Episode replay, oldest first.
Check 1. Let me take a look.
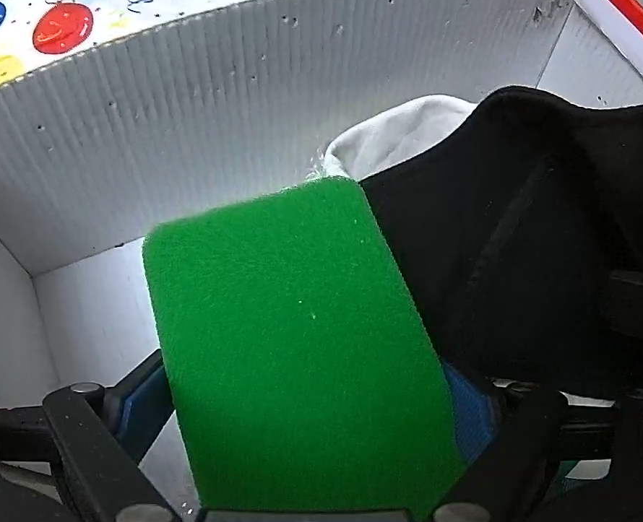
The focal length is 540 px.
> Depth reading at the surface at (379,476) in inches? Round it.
4
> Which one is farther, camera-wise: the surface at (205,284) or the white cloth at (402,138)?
white cloth at (402,138)
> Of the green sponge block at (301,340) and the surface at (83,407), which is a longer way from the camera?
green sponge block at (301,340)
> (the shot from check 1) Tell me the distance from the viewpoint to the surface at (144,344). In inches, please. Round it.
8
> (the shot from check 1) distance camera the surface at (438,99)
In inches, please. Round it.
9
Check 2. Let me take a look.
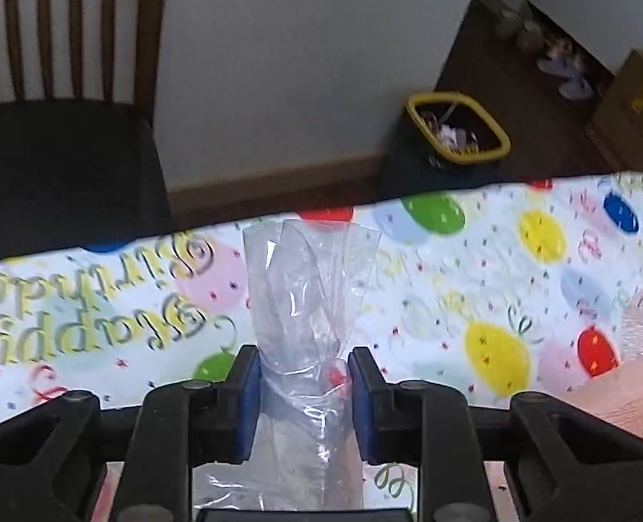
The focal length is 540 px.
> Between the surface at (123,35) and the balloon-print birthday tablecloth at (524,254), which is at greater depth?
surface at (123,35)
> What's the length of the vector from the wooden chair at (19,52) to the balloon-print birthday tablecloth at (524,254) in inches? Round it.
30
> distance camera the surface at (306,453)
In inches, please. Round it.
5
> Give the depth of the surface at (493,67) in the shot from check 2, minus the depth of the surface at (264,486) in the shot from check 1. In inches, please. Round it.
73
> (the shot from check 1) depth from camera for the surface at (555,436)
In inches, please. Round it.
3
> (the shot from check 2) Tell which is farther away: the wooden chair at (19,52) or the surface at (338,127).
surface at (338,127)
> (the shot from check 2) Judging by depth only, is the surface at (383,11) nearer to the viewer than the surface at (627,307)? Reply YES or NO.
NO
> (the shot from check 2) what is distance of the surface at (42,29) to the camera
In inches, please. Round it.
27
